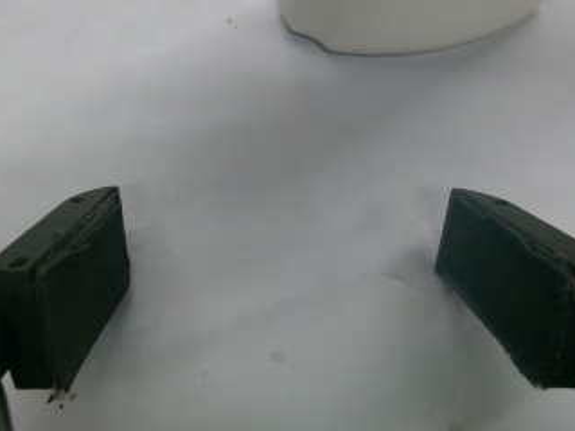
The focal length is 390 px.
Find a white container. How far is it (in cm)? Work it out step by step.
Pixel: (354, 26)
Opposite edges: (290, 26), (507, 26)
Apparent span = 507 − 290 = 217 px
Real span ≈ 8.0 cm
Depth = focal length × real span / apparent span = 390 × 8.0 / 217 = 14.4 cm
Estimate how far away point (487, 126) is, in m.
0.123
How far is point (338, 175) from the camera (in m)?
0.116
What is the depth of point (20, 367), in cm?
6.5
